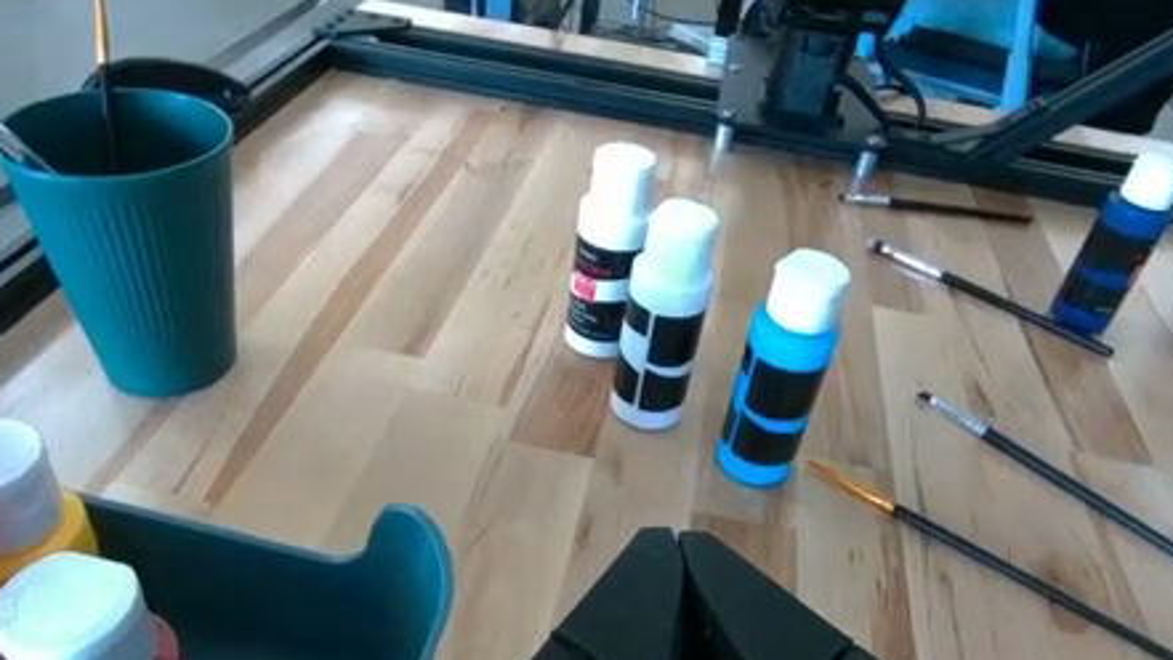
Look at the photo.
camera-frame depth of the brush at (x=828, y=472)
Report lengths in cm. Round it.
It's about 38 centimetres away.
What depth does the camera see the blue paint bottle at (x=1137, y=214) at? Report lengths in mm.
About 455 millimetres from the camera.
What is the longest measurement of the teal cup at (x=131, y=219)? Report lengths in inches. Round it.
close to 5 inches
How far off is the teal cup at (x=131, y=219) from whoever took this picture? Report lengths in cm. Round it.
30 centimetres or so.
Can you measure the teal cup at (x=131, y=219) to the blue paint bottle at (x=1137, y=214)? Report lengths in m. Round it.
I get 0.48 metres.
